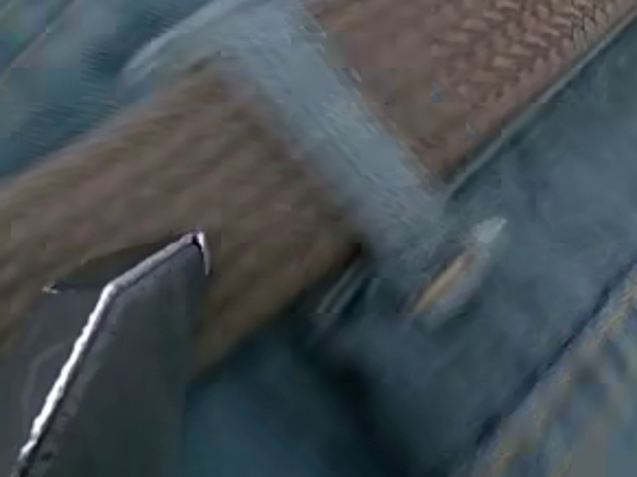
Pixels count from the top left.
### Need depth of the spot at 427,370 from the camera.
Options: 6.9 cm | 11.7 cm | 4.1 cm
11.7 cm

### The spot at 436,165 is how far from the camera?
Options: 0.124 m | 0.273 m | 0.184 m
0.124 m

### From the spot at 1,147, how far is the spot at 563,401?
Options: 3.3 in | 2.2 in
3.3 in

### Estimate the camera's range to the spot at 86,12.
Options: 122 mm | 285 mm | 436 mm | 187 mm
122 mm

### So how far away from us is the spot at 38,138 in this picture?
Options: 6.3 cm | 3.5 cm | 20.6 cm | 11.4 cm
11.4 cm

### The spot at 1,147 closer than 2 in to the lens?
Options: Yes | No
No

